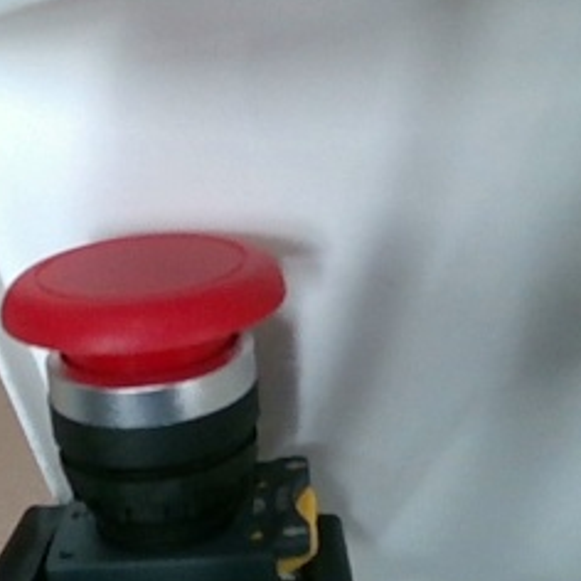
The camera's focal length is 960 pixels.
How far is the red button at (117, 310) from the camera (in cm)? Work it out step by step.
True span ≈ 3.7 cm
Endpoints: (3, 310), (274, 310)
Apparent span = 274 − 3 = 271 px
Distance from the camera = focal length × true span / apparent span = 960 × 3.7 / 271 = 13.1 cm
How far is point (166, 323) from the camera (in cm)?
12.2
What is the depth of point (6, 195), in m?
0.164
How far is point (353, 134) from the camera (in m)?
0.154
